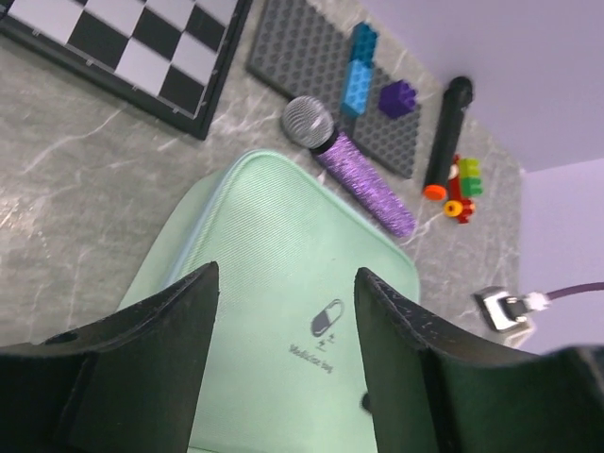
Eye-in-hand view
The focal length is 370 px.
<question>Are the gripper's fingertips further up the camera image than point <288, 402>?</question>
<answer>Yes.</answer>
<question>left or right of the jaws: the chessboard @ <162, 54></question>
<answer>Left, judging by the image.</answer>
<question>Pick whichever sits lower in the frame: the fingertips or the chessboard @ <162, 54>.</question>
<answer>In the frame, the fingertips appear lower than the chessboard @ <162, 54>.</answer>
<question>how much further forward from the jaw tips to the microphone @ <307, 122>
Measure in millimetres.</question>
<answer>It's 254 millimetres.</answer>
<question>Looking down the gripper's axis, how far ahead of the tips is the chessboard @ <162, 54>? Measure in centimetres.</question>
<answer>23.6 centimetres from the fingertips.</answer>
